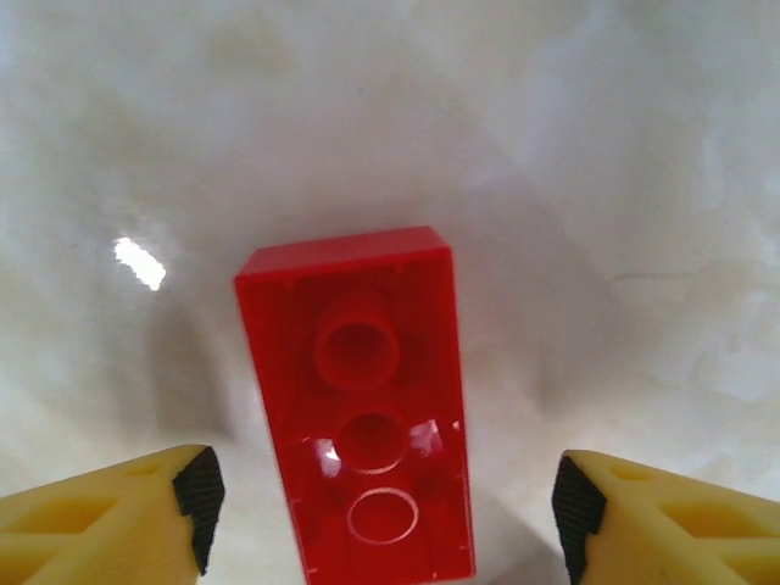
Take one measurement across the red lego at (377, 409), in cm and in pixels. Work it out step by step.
Actual size ≈ 3.2 cm
Opposite edges: (268, 422), (461, 400)
Apparent size = √((461 − 268)² + (422 − 400)²) = 194 px
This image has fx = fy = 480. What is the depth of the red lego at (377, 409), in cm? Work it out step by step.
Distance = focal length × actual size ÷ apparent size = 480 × 3.2 ÷ 194 = 7.9 cm
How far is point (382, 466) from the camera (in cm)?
8.2
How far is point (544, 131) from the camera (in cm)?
8.7
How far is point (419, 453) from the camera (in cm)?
8.5
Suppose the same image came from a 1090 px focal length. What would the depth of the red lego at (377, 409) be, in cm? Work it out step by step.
Distance = focal length × actual size ÷ apparent size = 1090 × 3.2 ÷ 194 = 18.0 cm
